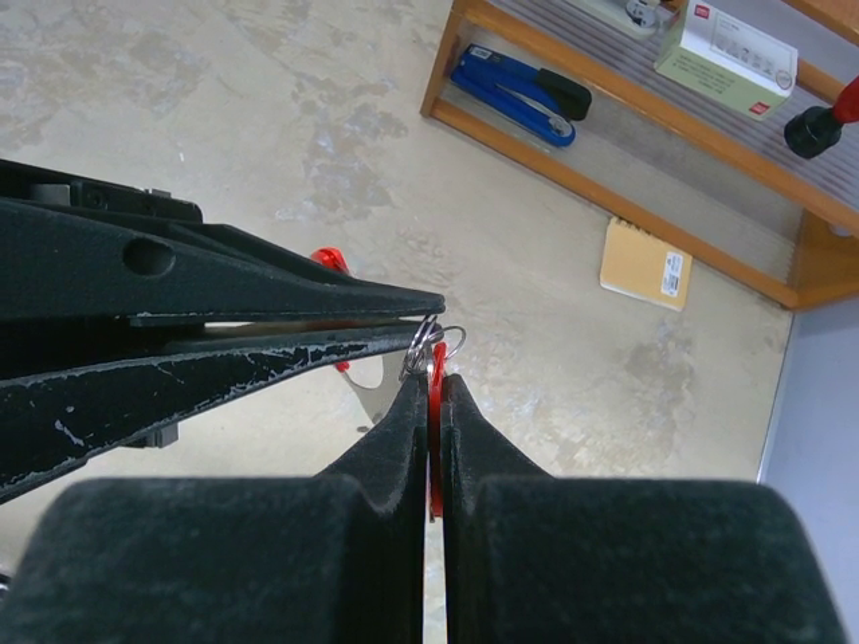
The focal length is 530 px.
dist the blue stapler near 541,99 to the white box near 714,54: 6.9 in
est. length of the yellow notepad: 4.1 in
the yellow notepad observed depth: 23.0 in
